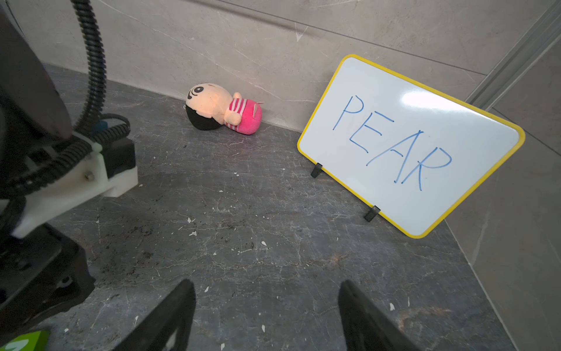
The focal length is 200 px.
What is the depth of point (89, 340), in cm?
20.7
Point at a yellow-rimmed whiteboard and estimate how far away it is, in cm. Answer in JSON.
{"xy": [408, 145], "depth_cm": 34.8}
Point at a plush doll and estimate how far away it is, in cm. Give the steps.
Pixel: (215, 108)
Opposite edges: (185, 104), (261, 112)
Size in the image = √((261 − 185)² + (112 − 104)²) = 76 px
Physical size ≈ 16.8 cm
Distance from the camera = focal length × physical size ÷ size in the image = 200 × 16.8 ÷ 76 = 44.2 cm
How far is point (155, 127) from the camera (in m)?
0.452
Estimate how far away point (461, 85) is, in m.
0.464
